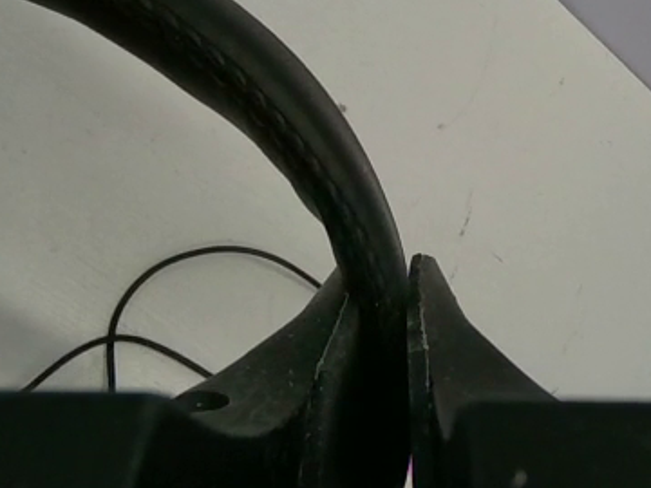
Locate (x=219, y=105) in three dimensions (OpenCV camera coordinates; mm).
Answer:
(-14, -19, 97)

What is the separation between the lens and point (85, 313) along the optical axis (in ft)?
1.19

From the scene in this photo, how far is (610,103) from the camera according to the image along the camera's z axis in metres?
0.55

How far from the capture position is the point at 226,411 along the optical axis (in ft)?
0.25

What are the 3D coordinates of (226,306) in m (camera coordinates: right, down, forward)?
(-0.051, 0.033, 0.391)

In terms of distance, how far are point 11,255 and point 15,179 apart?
0.04 metres

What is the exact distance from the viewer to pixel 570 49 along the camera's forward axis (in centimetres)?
54.7

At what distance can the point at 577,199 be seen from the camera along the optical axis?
1.690 ft

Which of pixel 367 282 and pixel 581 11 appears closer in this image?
pixel 367 282

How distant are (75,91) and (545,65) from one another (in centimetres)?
34.0

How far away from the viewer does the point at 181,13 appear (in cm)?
9.1

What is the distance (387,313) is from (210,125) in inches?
12.52

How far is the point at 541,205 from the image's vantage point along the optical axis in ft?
1.64

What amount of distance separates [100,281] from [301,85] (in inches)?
11.58

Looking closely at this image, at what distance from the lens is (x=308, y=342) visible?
9.9 cm

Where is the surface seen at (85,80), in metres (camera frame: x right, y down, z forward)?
(-0.125, -0.087, 0.386)

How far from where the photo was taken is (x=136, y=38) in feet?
0.31

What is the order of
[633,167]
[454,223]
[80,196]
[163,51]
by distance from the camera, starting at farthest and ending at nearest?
[633,167], [454,223], [80,196], [163,51]

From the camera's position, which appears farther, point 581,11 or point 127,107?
point 581,11

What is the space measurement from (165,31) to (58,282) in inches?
11.55

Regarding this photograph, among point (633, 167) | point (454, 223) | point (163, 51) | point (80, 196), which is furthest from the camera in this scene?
point (633, 167)

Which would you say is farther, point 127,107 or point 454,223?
point 454,223
